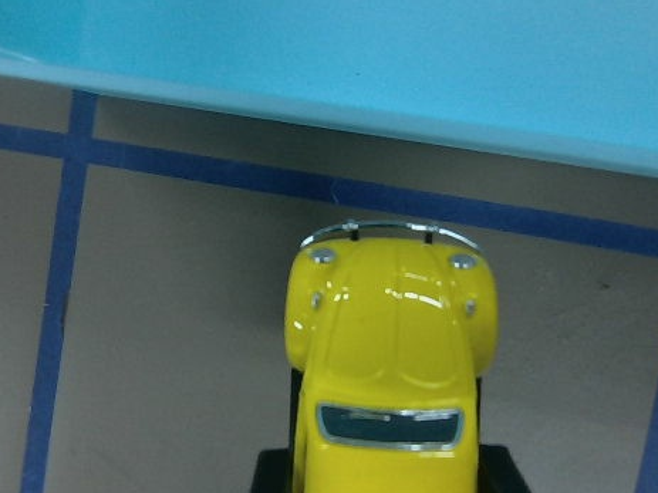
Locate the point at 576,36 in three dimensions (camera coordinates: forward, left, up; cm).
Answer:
(23.4, -8.9, 7.6)

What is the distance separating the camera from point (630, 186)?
0.238 m

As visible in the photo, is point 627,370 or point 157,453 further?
point 157,453

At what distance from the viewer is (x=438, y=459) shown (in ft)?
0.433

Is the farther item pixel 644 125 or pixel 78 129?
pixel 78 129

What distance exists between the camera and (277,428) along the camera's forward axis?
0.260m

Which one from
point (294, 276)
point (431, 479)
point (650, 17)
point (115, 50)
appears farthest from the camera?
point (115, 50)

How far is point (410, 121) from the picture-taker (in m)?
0.149

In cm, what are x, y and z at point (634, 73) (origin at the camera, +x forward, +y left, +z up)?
(23.3, -10.9, 6.2)

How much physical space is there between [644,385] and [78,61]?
0.811ft

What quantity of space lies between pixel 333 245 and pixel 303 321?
0.067 ft

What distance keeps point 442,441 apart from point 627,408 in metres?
0.145

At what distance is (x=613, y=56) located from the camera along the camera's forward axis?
0.765 ft

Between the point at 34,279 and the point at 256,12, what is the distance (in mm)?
138

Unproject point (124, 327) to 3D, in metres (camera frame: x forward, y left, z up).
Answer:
(0.264, 0.082, -0.032)

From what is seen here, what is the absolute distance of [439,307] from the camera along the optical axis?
0.147 metres

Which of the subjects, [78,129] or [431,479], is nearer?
[431,479]

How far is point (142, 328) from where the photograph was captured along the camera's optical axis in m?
0.263

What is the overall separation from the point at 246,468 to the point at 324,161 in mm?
126

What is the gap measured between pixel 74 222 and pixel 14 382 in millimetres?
71

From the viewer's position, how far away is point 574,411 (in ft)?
0.815

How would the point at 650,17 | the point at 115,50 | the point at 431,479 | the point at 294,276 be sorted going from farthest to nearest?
the point at 115,50 > the point at 650,17 > the point at 294,276 > the point at 431,479

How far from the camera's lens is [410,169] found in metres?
0.245
